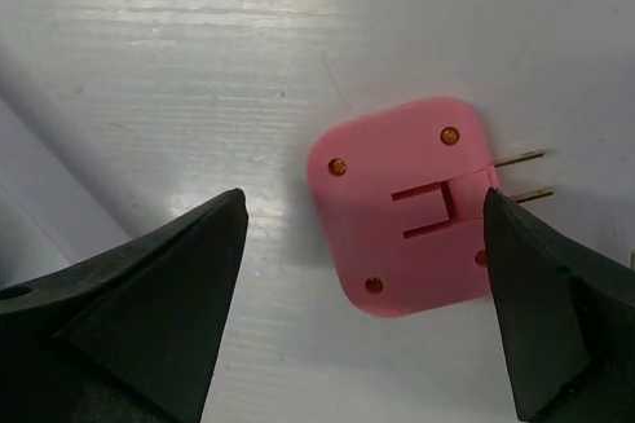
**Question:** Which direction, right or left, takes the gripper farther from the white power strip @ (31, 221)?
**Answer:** right

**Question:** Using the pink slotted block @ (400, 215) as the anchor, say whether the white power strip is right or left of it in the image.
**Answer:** left

